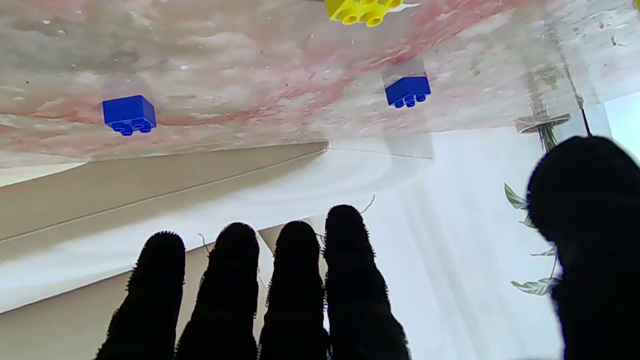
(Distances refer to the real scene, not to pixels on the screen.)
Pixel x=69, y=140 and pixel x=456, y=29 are 370 mm apart.
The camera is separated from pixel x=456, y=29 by 279 mm.
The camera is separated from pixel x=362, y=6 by 187 mm.
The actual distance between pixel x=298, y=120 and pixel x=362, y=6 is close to 256 mm.
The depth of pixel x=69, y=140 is 339 mm.
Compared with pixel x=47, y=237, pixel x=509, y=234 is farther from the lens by 384 mm.
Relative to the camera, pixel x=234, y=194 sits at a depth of 494 mm.
